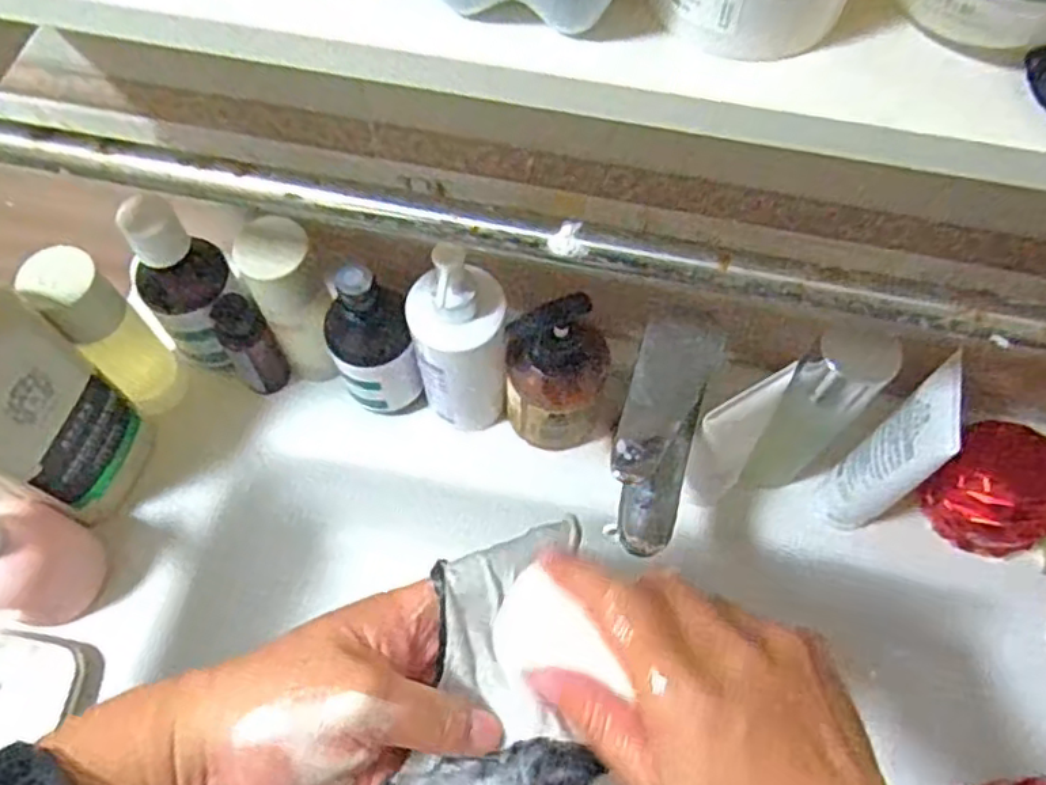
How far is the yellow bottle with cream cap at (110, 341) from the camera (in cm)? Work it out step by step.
Edge pixels: (31, 255), (183, 396)
Real size ≈ 13.0 cm
Size in pixels = √((183 − 31)² + (396 − 255)²) = 207 px
Focal length ≈ 800 px
Depth = focal length × real size / size in pixels = 800 × 13.0 / 207 = 50.2 cm
